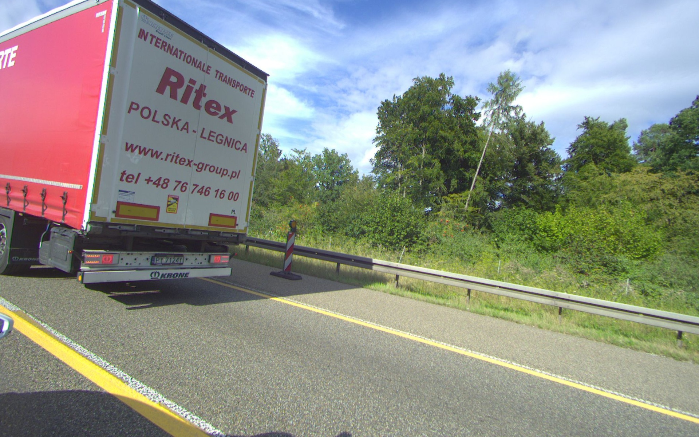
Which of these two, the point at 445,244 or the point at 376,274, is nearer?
the point at 376,274

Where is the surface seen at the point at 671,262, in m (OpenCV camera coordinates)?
(12.89, 1.31, 14.43)

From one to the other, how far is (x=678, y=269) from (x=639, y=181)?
13753 millimetres

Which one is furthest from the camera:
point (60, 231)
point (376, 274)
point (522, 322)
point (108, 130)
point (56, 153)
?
point (376, 274)

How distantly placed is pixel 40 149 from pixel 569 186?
196 feet

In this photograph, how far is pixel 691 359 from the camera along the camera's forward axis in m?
6.45

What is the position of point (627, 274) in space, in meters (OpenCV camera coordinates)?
(11.24, 1.79, 14.60)

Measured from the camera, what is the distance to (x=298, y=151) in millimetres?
46988

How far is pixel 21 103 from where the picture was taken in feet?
18.2

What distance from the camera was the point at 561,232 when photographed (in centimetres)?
1760

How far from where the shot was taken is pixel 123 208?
444cm

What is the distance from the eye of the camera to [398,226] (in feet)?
59.1

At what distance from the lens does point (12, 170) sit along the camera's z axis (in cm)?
551

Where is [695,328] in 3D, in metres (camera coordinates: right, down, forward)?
(6.33, 1.78, 6.61)

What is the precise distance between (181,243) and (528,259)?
14.7 meters

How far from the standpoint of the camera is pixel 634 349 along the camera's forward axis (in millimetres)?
6656

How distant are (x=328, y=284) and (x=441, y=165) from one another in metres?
42.6

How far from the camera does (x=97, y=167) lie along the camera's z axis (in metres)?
4.22

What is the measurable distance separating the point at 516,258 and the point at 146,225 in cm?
1412

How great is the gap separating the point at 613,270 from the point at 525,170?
47.5 meters

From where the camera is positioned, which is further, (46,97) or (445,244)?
(445,244)

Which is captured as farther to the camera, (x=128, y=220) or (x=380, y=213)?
(x=380, y=213)

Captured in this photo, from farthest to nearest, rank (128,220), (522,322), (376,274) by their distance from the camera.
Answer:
(376,274) > (522,322) > (128,220)
